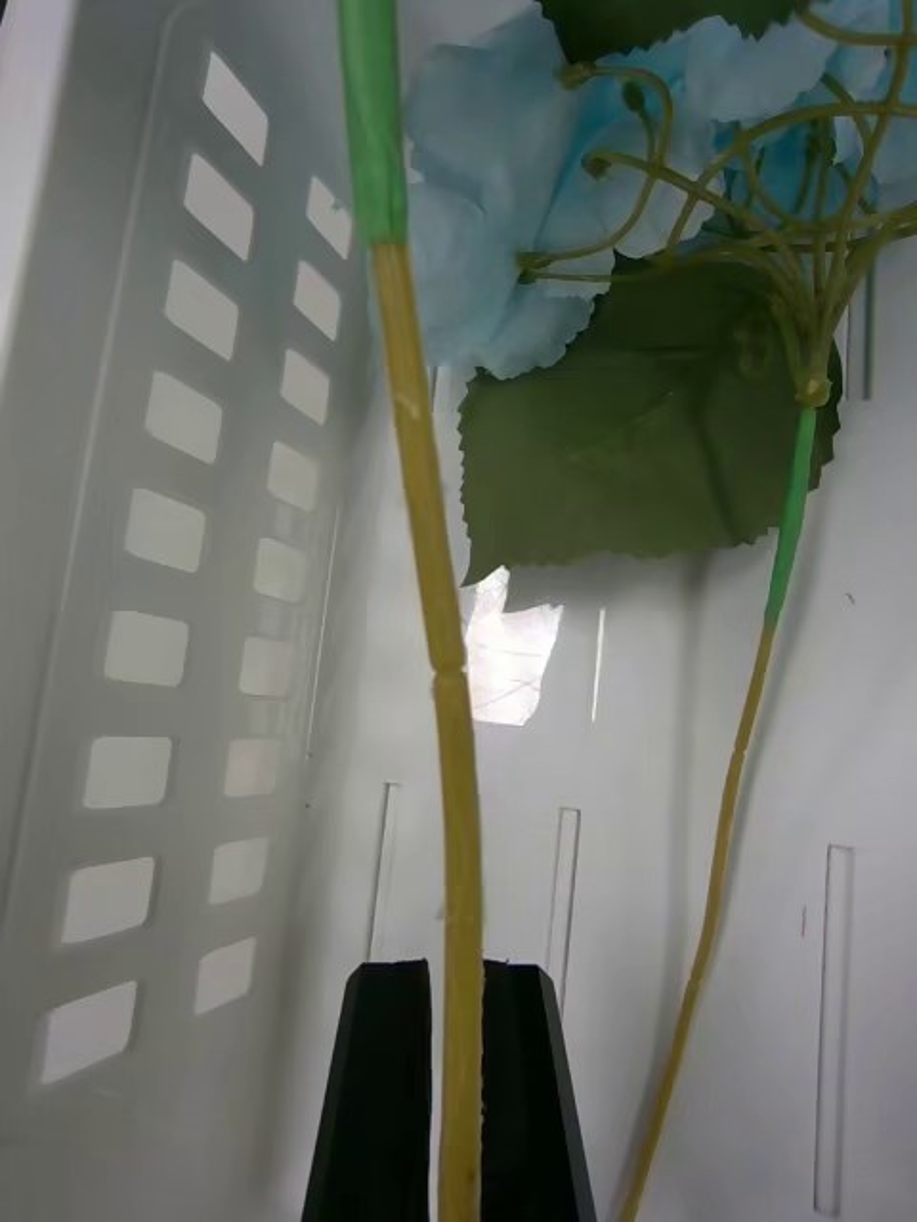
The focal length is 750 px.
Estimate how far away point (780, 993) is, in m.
0.163
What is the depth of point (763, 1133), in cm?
16.0
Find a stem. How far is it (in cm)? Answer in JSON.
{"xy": [793, 506], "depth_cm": 16.9}
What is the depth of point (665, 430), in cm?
17.0
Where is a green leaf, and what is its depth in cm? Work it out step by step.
Location: (682, 409)
Endpoints: (462, 440), (793, 393)
Apparent size = sqrt((793 - 462)^2 + (440 - 393)^2) = 334 px
True size ≈ 7.7 cm
Depth = focal length * true size / apparent size = 750 * 7.7 / 334 = 17.3 cm
